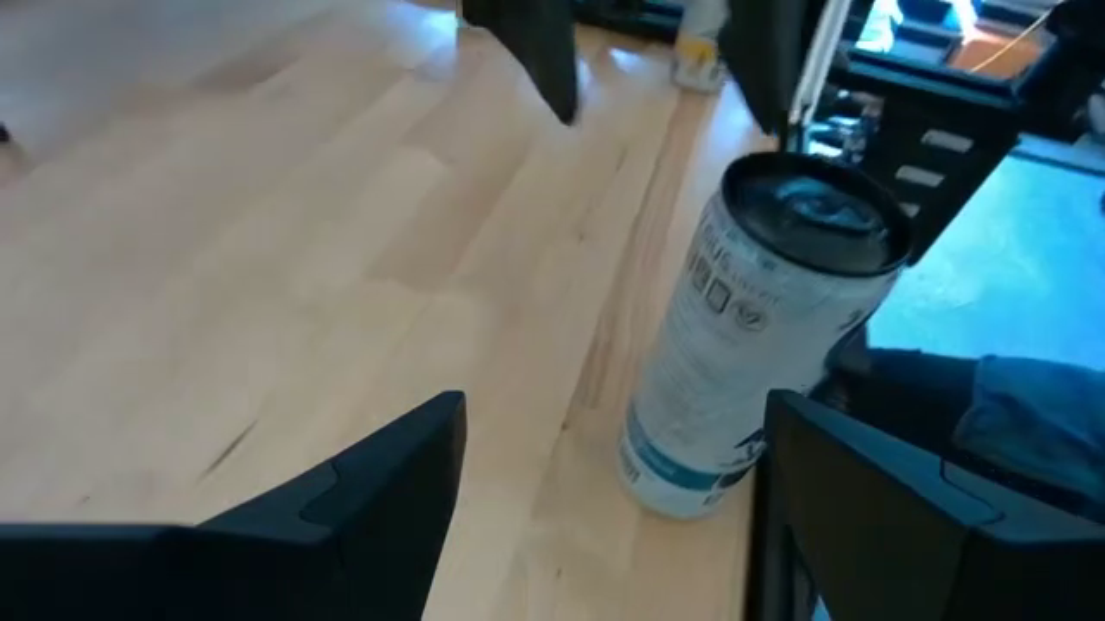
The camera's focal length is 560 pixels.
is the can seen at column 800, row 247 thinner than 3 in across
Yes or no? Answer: yes
